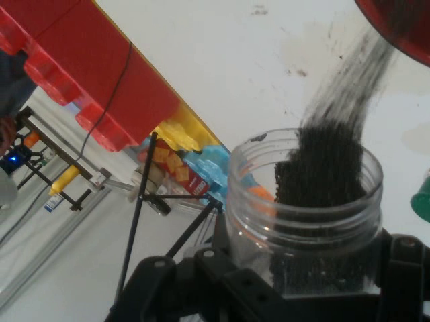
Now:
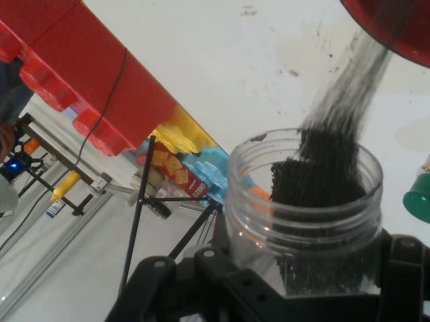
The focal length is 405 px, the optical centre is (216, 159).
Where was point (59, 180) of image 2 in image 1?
[58, 175]
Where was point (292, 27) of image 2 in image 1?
[303, 27]
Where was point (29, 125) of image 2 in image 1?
[29, 119]
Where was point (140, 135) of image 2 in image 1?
[143, 131]
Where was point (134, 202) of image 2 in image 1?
[134, 198]
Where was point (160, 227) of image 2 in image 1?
[160, 224]
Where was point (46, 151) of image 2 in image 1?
[45, 145]
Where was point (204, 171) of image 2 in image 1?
[205, 169]
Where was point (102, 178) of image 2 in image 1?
[101, 174]
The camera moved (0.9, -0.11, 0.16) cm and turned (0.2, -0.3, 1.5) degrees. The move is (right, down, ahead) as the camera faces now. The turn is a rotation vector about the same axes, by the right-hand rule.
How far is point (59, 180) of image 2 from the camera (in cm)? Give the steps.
Same point in image 1: (58, 175)
Lens distortion: small
With the camera's turn undone = (58, 175) rotated by (-0.2, 0.3, -1.5) degrees = (61, 180)
Disparity in x = 61 - 59 = 2 px, too small to triangulate
Depth ≈ 223.4 cm
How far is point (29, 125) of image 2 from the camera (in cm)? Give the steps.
Same point in image 1: (29, 119)
Lens distortion: small
With the camera's turn undone = (29, 119) rotated by (-0.2, 0.3, -1.5) degrees = (31, 125)
Disparity in x = 31 - 29 = 2 px, too small to triangulate
Depth ≈ 203.0 cm
